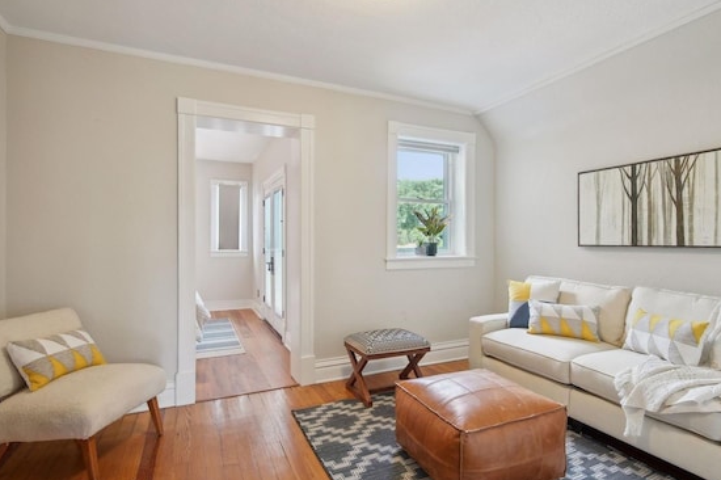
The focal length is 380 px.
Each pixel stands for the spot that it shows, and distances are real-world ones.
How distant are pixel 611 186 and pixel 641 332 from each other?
123 cm

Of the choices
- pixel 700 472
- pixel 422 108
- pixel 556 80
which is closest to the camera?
pixel 700 472

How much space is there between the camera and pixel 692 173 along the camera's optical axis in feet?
8.17

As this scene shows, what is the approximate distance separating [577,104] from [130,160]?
11.7ft

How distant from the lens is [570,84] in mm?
3127

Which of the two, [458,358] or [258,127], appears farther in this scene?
[458,358]

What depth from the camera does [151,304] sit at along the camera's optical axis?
2.89m

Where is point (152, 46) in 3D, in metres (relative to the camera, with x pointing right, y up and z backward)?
(-1.47, 1.37, -2.84)

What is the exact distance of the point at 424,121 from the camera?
3860 millimetres

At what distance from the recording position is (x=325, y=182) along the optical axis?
3.42 meters

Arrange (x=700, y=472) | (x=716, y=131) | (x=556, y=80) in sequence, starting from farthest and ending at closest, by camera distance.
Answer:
(x=556, y=80) → (x=716, y=131) → (x=700, y=472)

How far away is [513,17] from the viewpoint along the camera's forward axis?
237cm

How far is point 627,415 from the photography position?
6.43 ft

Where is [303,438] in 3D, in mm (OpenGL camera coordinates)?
(-358, -1263, -2396)

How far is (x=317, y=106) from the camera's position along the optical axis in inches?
134

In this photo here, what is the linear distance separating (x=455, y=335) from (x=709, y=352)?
2.18 meters

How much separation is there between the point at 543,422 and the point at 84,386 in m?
2.36

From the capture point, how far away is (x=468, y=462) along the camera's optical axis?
1.65 metres

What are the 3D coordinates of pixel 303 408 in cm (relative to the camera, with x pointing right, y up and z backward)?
(-42, -126, -283)

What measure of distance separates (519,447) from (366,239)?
7.24ft

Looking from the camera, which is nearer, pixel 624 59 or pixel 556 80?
pixel 624 59

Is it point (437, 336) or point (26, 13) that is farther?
point (437, 336)

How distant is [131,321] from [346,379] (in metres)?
1.77
